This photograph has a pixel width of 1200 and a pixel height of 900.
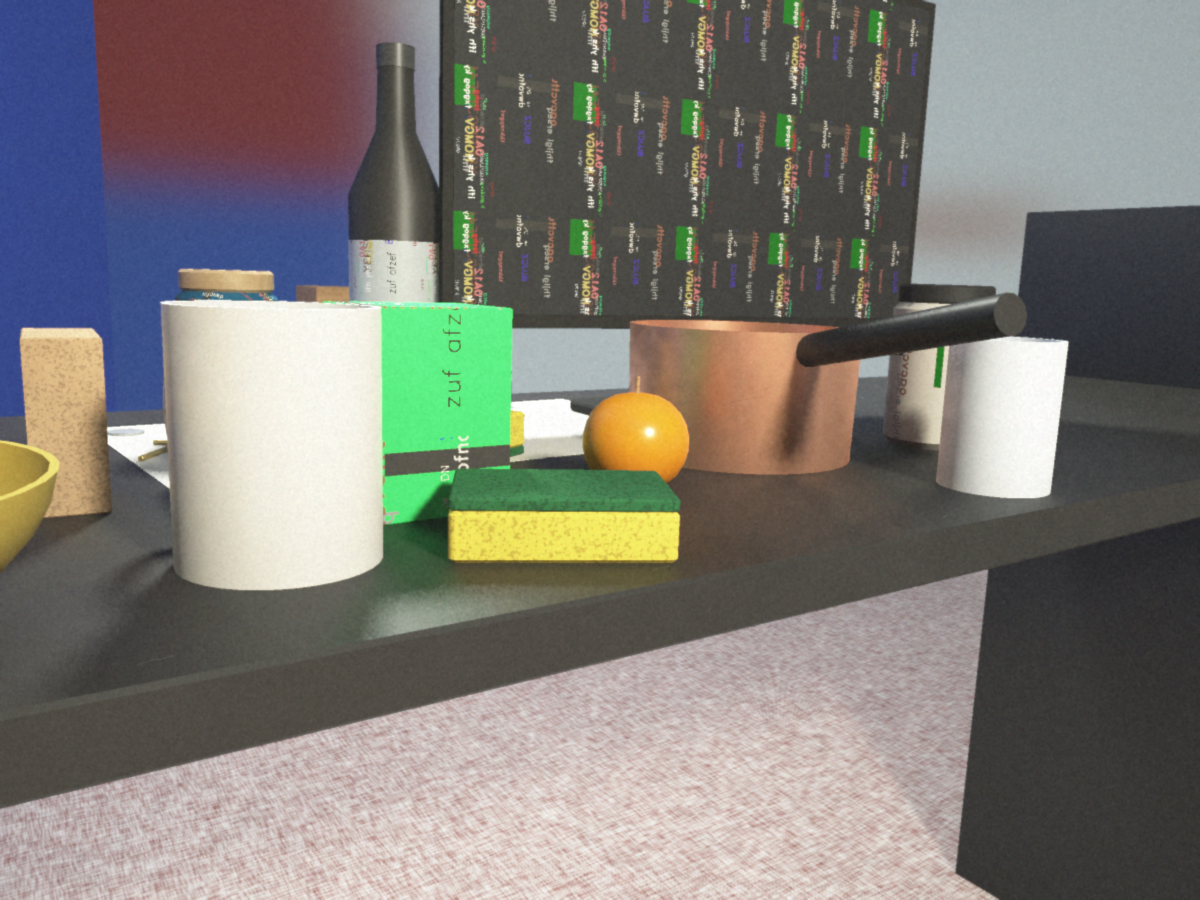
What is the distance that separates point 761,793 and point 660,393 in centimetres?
157.6

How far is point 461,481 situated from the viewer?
449 mm

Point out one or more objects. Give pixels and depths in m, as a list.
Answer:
- box [68,415]: 0.470 m
- monitor [680,159]: 0.848 m

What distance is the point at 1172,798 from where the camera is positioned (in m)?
1.42

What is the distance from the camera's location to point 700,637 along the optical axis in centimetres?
41.9

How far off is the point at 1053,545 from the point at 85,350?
549 mm

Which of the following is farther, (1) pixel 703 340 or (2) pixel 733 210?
(2) pixel 733 210

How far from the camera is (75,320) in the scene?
201.20 inches

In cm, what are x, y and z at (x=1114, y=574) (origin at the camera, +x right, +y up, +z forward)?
(79.5, -19.2, 146.8)

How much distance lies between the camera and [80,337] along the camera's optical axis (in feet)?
1.54

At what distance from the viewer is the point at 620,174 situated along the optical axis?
32.26 inches

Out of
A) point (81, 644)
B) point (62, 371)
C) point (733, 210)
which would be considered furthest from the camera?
point (733, 210)

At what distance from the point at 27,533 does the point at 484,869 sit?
5.196 ft

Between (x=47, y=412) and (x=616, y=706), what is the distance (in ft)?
6.76

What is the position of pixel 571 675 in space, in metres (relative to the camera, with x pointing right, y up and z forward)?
(-0.077, -0.609, 2.567)

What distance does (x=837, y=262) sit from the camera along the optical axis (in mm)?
965

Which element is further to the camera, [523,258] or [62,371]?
[523,258]

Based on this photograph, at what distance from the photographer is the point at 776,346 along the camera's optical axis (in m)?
0.62
